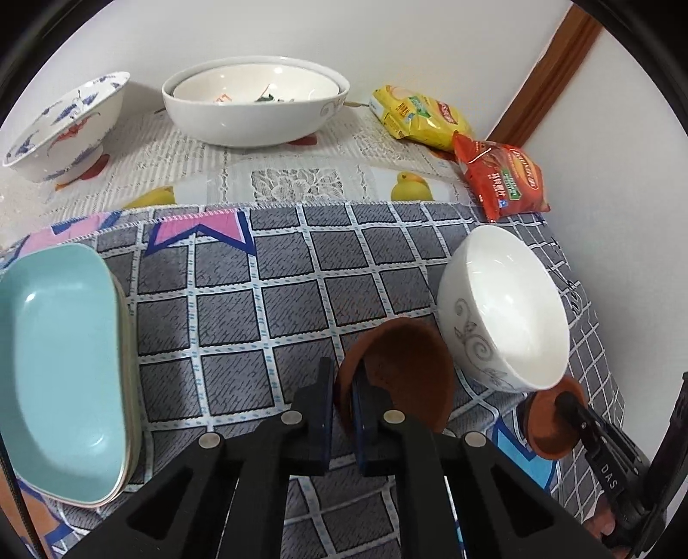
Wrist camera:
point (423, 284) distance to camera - 7.8 in
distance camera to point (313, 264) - 7.0 in
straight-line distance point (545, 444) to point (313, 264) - 9.9 in
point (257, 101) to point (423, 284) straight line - 11.4 in
